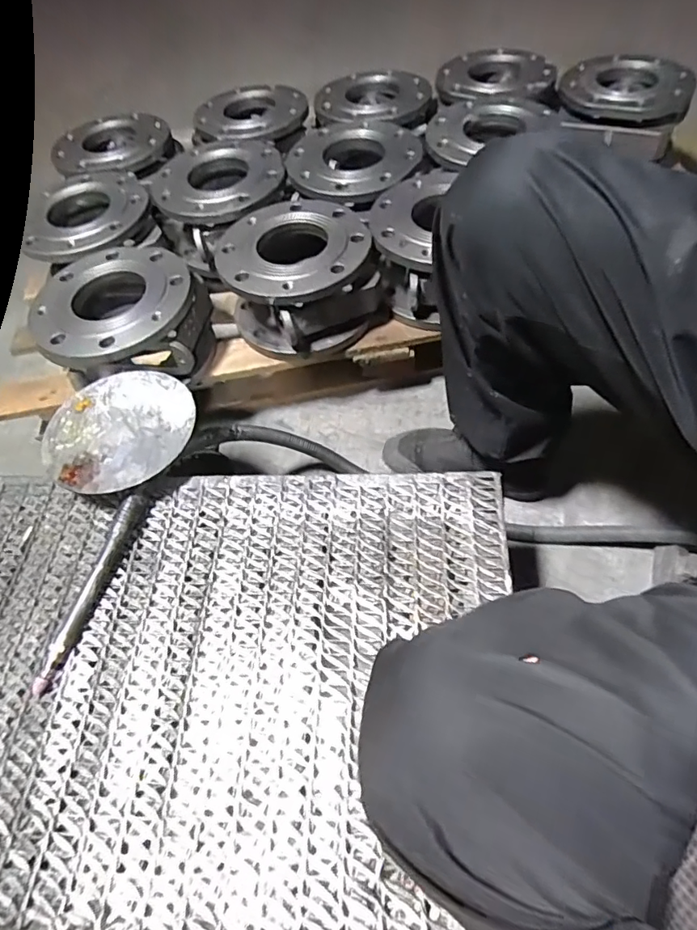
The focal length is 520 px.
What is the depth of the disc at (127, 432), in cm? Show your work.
Edges: (44, 432), (193, 432)
Actual span ≈ 16.3 cm
Apparent span = 193 − 44 = 149 px
Depth = focal length × actual span ÷ apparent span = 520 × 16.3 ÷ 149 = 56.9 cm
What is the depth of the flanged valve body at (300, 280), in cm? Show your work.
Edges: (218, 276), (380, 276)
Actual span ≈ 23.7 cm
Apparent span = 380 − 218 = 162 px
Depth = focal length × actual span ÷ apparent span = 520 × 23.7 ÷ 162 = 76.1 cm
